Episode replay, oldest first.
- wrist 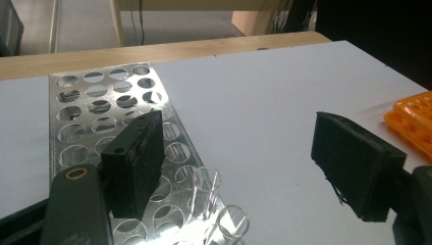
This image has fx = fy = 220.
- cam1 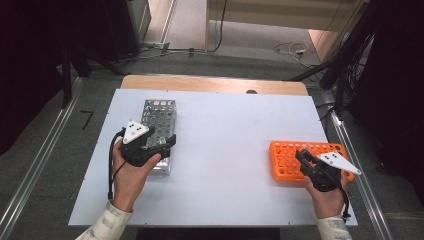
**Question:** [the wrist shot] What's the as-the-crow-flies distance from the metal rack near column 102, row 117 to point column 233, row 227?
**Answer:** 5.4 inches

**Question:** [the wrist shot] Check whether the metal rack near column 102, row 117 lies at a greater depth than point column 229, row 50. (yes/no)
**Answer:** no

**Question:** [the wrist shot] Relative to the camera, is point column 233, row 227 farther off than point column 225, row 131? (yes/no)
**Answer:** no

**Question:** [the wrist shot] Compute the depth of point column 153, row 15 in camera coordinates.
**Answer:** 84.7 inches

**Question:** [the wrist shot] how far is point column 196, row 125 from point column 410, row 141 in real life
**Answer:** 12.8 inches

